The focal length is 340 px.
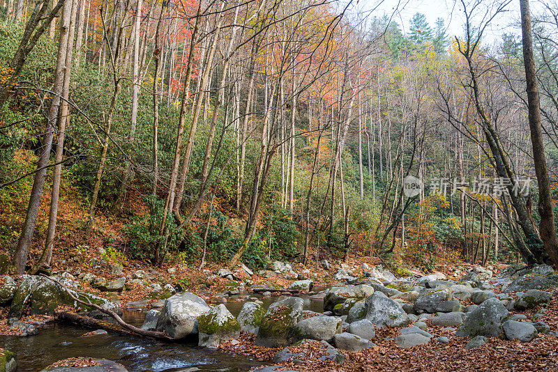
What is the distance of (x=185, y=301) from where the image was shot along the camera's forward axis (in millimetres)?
5836

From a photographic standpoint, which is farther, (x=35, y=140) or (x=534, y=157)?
(x=35, y=140)

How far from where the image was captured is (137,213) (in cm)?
1220

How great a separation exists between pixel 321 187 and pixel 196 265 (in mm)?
9934

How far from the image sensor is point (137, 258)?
403 inches

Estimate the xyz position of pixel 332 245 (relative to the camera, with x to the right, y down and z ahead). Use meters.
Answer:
(2.64, 2.95, 16.59)

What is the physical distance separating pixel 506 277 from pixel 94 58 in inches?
731

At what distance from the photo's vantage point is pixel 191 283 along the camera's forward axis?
9.45 meters

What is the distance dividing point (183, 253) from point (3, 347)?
6494 mm

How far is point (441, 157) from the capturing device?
2678 centimetres

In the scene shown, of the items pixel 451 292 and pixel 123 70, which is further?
pixel 123 70

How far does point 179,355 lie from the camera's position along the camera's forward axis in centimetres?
471

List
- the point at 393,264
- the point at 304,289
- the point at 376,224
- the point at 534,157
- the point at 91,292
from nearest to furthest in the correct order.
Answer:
the point at 534,157, the point at 91,292, the point at 304,289, the point at 393,264, the point at 376,224

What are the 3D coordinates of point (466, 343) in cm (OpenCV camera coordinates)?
(246, 207, 440)

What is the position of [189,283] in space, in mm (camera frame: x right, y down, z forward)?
(-2505, 2739, 9375)

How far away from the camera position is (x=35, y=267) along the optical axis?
721 cm

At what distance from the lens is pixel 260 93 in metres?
26.0

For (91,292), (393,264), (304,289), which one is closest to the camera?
(91,292)

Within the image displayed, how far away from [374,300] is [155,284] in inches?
214

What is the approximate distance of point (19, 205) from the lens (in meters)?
8.72

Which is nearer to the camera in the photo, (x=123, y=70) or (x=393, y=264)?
(x=123, y=70)

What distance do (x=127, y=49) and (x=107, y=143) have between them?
5557 millimetres

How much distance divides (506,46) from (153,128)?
491 inches
